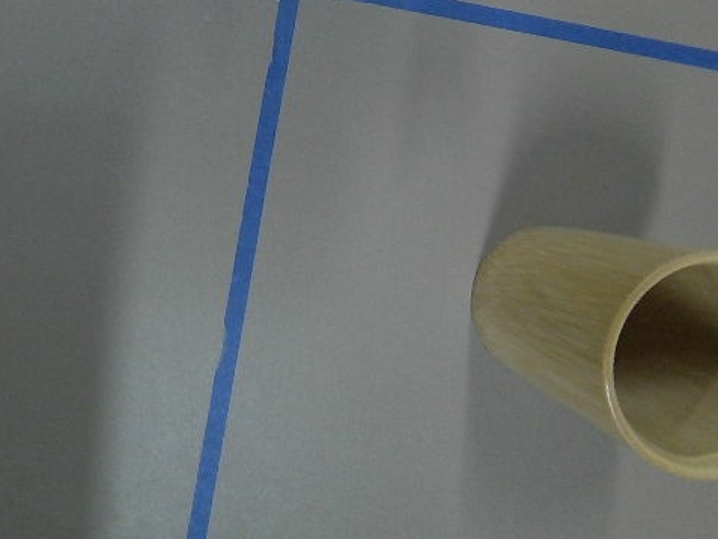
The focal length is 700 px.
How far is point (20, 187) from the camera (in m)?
0.35
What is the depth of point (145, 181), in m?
0.36
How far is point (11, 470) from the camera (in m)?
0.35
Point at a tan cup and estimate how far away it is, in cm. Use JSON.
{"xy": [638, 330], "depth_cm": 34.5}
